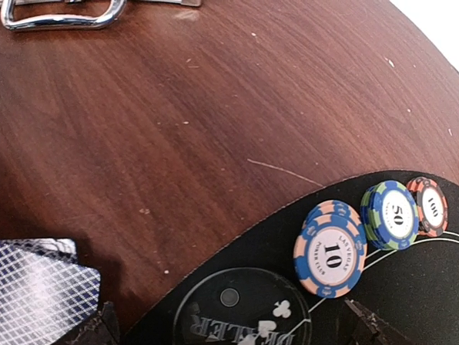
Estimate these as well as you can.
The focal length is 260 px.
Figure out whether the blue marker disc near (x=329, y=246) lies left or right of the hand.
right
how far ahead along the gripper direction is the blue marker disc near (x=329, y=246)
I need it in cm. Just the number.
2.9
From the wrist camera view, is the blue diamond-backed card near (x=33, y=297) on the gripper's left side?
yes
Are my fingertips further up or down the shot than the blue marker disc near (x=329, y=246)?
down
